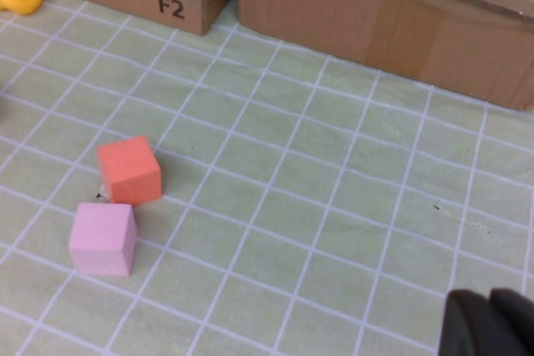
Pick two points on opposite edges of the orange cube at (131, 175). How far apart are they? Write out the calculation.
Actual size ≈ 5.0 cm
Endpoints: (122, 139), (139, 204)
Size in pixels = √((139 - 122)² + (204 - 139)²) = 67 px
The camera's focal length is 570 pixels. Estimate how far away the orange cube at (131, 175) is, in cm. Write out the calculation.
Distance from the camera = focal length · actual size / size in pixels = 570 · 5.0 / 67 = 42.5 cm
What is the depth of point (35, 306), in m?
0.378
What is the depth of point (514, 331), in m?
0.096
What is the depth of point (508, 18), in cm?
44.5
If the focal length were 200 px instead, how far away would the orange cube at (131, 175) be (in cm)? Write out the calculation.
Distance from the camera = focal length · actual size / size in pixels = 200 · 5.0 / 67 = 14.9 cm
